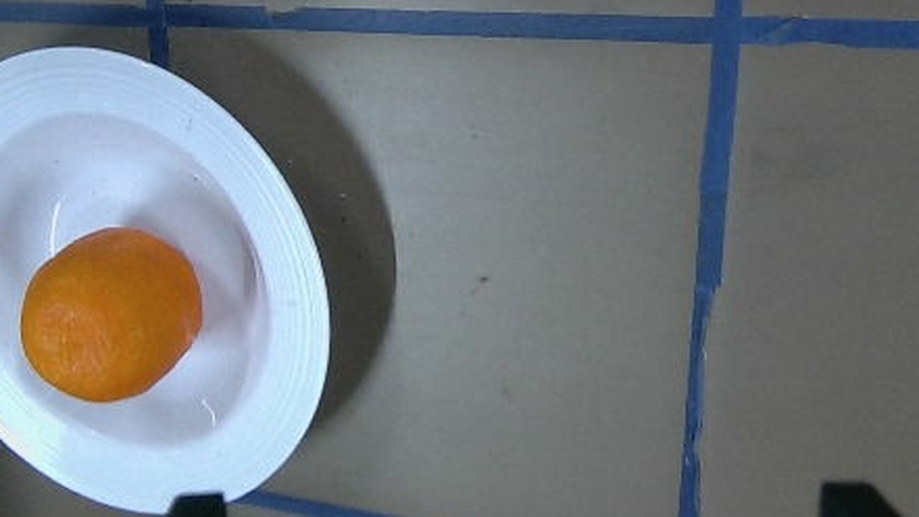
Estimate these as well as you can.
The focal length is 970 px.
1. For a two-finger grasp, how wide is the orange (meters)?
about 0.077 m
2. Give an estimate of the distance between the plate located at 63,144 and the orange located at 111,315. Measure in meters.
about 0.093 m
